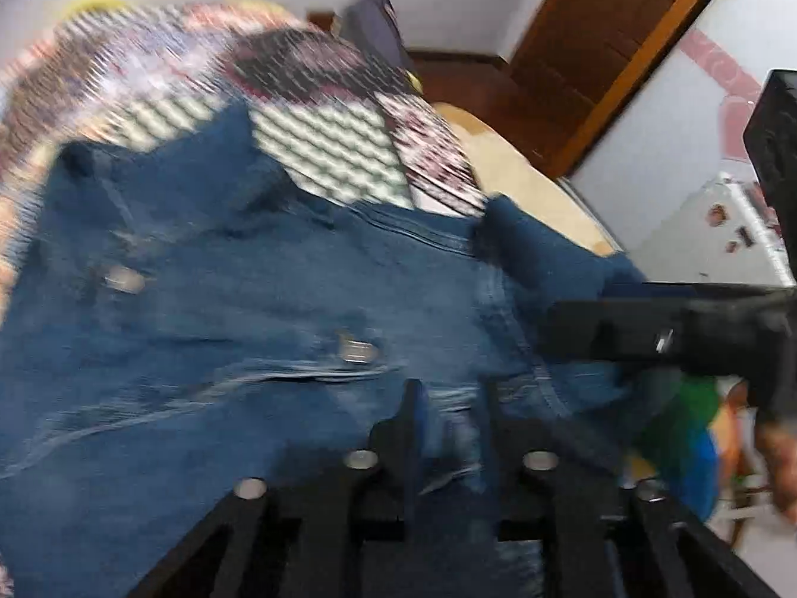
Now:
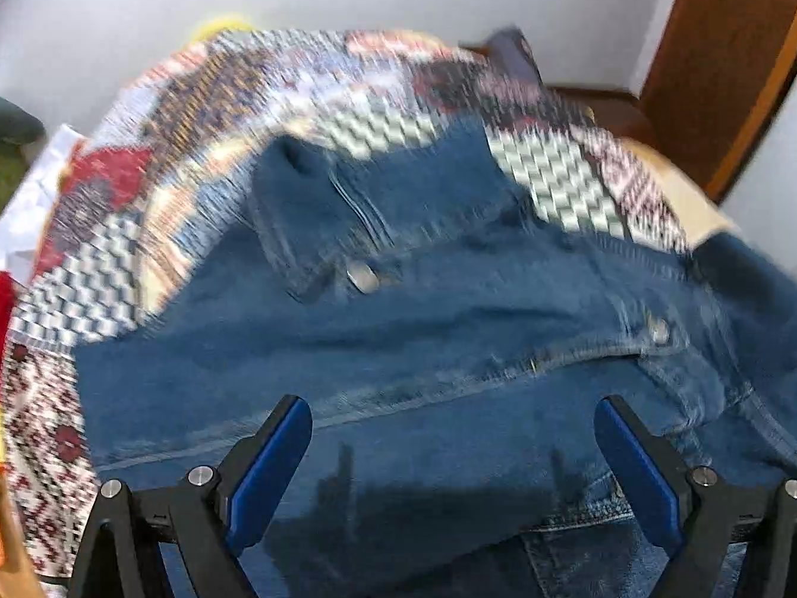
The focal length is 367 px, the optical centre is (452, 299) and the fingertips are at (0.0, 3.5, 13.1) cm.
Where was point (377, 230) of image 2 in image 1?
[135, 230]
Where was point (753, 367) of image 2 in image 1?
[542, 350]
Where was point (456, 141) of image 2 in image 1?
[218, 126]
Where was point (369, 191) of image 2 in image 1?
[133, 189]
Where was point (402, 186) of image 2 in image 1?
[164, 179]
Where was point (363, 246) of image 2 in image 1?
[121, 248]
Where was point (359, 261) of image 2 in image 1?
[118, 264]
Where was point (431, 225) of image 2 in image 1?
[183, 218]
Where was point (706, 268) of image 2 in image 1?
[488, 239]
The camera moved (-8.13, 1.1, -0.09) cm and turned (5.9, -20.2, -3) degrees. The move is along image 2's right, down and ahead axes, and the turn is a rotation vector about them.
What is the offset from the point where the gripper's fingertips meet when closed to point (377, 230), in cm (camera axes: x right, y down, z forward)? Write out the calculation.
Same point in image 1: (135, 230)
Lens distortion: too large to triangulate
Depth ~ 23.3 cm
Right of the camera = (x - centre x) * depth / focal length = (377 - 452) * 23.3 / 367 = -4.8 cm
Down from the camera = (y - centre y) * depth / focal length = (230 - 299) * 23.3 / 367 = -4.4 cm
From the fingertips = (right, down, depth) - fingertips = (-4.8, -4.4, 23.3) - (0.0, 3.5, 13.1) = (-4.8, -7.9, 10.2) cm
Would the fingertips close on that exact spot? no
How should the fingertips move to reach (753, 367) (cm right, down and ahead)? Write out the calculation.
Same point in image 1: (542, 350)
Lens distortion: too large to triangulate
Depth ~ 18.9 cm
Right of the camera ~ 21.1 cm
Down from the camera ~ 4.8 cm
From the fingertips = (right, down, depth) - fingertips = (21.1, 4.8, 18.9) - (0.0, 3.5, 13.1) = (21.1, 1.3, 5.8) cm
Would the fingertips close on that exact spot? no
